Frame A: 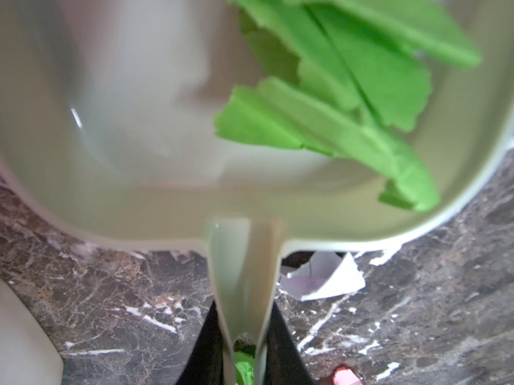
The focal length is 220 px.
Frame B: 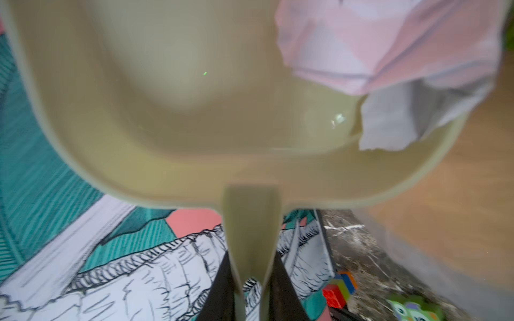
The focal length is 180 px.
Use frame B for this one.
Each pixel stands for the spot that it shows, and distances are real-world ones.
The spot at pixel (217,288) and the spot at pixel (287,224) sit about 417mm from each other.
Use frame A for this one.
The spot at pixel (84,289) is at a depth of 126mm.
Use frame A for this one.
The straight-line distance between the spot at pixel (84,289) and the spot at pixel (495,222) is 214mm.
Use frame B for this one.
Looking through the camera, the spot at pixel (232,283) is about 75mm away.
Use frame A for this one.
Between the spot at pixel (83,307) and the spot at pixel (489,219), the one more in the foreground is the spot at pixel (489,219).
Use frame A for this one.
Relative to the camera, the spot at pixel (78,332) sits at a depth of 153mm.
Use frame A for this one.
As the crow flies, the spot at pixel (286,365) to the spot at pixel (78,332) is 172mm.
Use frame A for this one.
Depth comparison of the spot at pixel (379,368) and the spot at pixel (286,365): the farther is the spot at pixel (379,368).
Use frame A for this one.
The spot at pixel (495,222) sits 102mm from the camera.
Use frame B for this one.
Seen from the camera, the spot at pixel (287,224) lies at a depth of 457mm.
